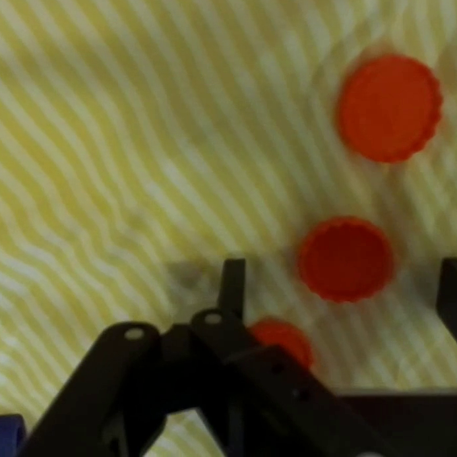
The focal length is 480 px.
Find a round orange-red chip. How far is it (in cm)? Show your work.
Position in the image: (391, 98)
Endpoints: (374, 160), (406, 56)
Size in pixels = √((406 − 374)² + (160 − 56)²) = 109 px
Actual size ≈ 3.0 cm
Distance = focal length × actual size / size in pixels = 480 × 3.0 / 109 = 13.2 cm
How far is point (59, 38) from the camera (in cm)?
13.6
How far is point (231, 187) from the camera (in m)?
0.148
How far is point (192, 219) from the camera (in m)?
0.151
